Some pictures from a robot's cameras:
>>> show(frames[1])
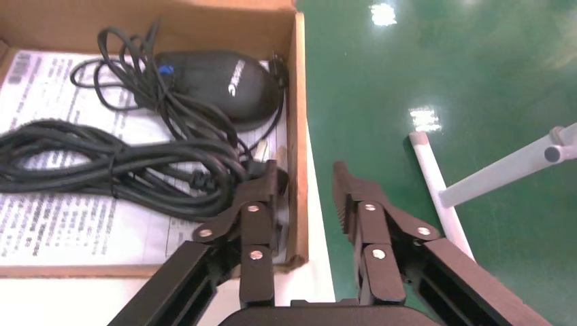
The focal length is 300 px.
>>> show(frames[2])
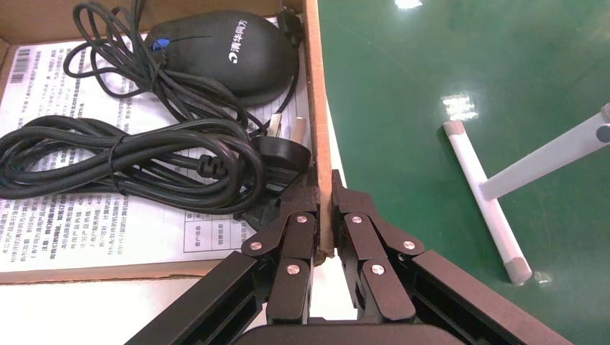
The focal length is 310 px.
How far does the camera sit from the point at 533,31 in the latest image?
Around 100.0 centimetres.
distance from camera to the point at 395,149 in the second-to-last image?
Around 92.2 centimetres.
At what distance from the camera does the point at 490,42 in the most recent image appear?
Around 97.7 centimetres.
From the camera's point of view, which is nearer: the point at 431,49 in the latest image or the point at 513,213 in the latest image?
The point at 513,213 in the latest image.
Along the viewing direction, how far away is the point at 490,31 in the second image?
Around 98.8 centimetres.
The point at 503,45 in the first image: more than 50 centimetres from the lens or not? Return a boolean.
True
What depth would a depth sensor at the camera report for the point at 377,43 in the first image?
Around 104.8 centimetres.
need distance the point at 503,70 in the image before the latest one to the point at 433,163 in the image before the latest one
Around 52.2 centimetres.
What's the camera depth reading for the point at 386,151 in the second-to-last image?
Around 91.5 centimetres.
